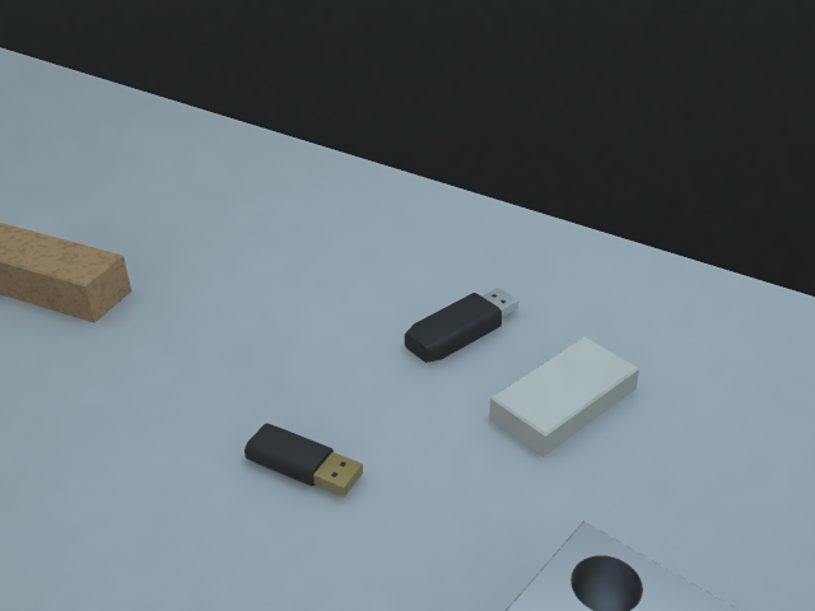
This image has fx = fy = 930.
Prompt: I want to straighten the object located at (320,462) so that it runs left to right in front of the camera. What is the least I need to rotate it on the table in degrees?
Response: 28 degrees

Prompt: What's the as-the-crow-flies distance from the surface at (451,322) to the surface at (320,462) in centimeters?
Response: 8.5 cm

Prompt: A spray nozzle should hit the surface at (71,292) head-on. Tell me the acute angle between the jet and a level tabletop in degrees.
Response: 0 degrees

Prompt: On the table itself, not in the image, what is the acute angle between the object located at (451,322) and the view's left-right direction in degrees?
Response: 40 degrees

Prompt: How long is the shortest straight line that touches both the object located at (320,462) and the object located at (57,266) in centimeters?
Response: 10.3 cm

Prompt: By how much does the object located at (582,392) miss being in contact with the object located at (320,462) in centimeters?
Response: 5.1 cm

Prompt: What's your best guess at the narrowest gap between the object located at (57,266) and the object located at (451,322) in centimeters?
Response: 12.3 cm

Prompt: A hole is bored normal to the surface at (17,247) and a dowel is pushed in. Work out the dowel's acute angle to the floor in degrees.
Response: 90 degrees

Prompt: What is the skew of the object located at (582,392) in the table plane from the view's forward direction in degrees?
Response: 49 degrees

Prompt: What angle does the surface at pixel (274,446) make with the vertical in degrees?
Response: 88 degrees

